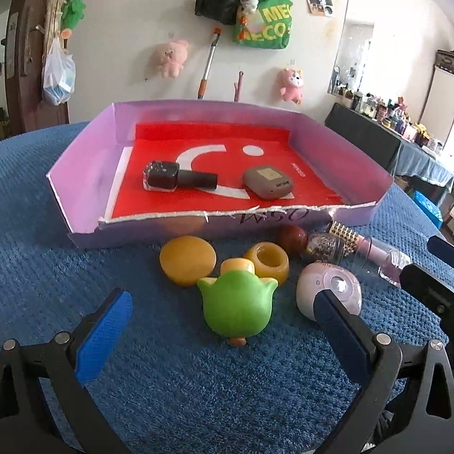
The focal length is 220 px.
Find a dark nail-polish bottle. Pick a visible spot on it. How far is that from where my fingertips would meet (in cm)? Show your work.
Where the fingertips would meet: pixel (220, 286), depth ≈ 13.1 cm
Dark nail-polish bottle: pixel (177, 176), depth ≈ 21.9 cm
Forward = object depth - fingertip depth = 21.9 - 13.1 = 8.8 cm
Right of the fingertips ≈ -4.4 cm
Down from the fingertips ≈ -8.8 cm
Distance = √(forward² + right² + down²) = √(8.8² + (-4.4)² + (-8.8)²) = 13.2 cm
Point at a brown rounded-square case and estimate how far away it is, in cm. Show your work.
Position in the image: (268, 181)
Edge pixels: (249, 169), (286, 196)
Size in pixels = √((286 - 249)² + (196 - 169)²) = 46 px
Real size ≈ 5.2 cm
Distance = focal length × real size / size in pixels = 220 × 5.2 / 46 = 24.9 cm
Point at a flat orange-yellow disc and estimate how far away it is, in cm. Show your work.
Position in the image: (187, 260)
Edge pixels: (164, 273), (211, 245)
Size in pixels = √((211 - 164)² + (273 - 245)²) = 55 px
Real size ≈ 3.8 cm
Distance = focal length × real size / size in pixels = 220 × 3.8 / 55 = 15.2 cm
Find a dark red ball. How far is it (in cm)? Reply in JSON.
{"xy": [292, 238], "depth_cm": 16.8}
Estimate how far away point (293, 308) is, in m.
0.14
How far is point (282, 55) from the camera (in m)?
1.04
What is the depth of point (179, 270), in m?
0.14
